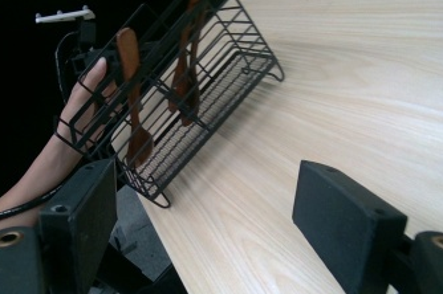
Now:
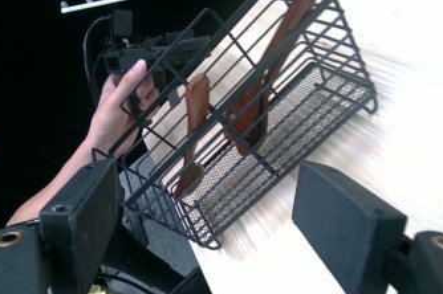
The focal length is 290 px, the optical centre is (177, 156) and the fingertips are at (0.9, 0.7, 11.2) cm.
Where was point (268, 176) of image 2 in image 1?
[199, 130]
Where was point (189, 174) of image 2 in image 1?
[137, 138]
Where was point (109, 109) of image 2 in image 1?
[76, 102]
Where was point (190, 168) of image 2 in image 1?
[137, 133]
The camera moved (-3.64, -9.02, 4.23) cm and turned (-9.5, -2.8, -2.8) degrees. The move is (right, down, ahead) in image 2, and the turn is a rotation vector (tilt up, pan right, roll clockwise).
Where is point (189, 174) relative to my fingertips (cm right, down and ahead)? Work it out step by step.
Match in image 1: (137, 138)
Lens distortion: small
Without the rotation = (137, 138) rotated by (9.5, 2.8, 2.8) degrees = (153, 87)
Parallax in y = 87 - 174 = -87 px
Pixels from centre = 87 - 156 = -69 px
Depth = (focal length × move down - pixels from centre × move ahead) / parallax = (290 × (-9.02) - (-69) × 4.23) / (-87) = (-2615.8 - (-291.87)) / (-87) = -2323.93 / (-87) = 26.7 cm
Right of the camera = (x - centre x) × depth / focal length = (189 - 177) × 26.7 / 290 = 1.1 cm
Down from the camera = (y - centre y) × depth / focal length = (174 - 156) × 26.7 / 290 = 1.7 cm
Offset = (right, down, depth) - fingertips = (1.1, 1.7, 26.7) - (0.9, 0.7, 11.2) = (0.2, 1.0, 15.5) cm
Would closing now pinch that exact spot? no
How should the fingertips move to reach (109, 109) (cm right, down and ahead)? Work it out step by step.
Match in image 1: (76, 102)
Lens distortion: small
Without the rotation = (76, 102) rotated by (9.5, 2.8, 2.8) degrees = (91, 47)
Parallax in y = 47 - 109 = -62 px
Pixels from centre = 47 - 156 = -109 px
Depth = (focal length × move down - pixels from centre × move ahead) / parallax = (290 × (-9.02) - (-109) × 4.23) / (-62) = (-2615.8 - (-461.07)) / (-62) = -2154.73 / (-62) = 34.8 cm
Right of the camera = (x - centre x) × depth / focal length = (109 - 177) × 34.8 / 290 = -8.2 cm
Down from the camera = (y - centre y) × depth / focal length = (109 - 156) × 34.8 / 290 = -5.6 cm
Offset = (right, down, depth) - fingertips = (-8.2, -5.6, 34.8) - (0.9, 0.7, 11.2) = (-9.1, -6.3, 23.6) cm
Would closing now pinch that exact spot? no
